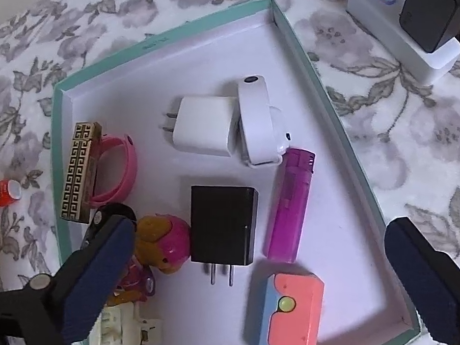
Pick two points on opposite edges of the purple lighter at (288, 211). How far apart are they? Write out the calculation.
Physical size ≈ 7.9 cm
Edge pixels: (279, 261), (301, 149)
Apparent size = √((301 − 279)² + (261 − 149)²) = 114 px
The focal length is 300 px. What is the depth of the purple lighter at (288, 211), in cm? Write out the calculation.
Depth = focal length × physical size ÷ apparent size = 300 × 7.9 ÷ 114 = 20.8 cm
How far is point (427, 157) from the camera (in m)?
0.209
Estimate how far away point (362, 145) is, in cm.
22.1
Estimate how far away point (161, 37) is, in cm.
25.5
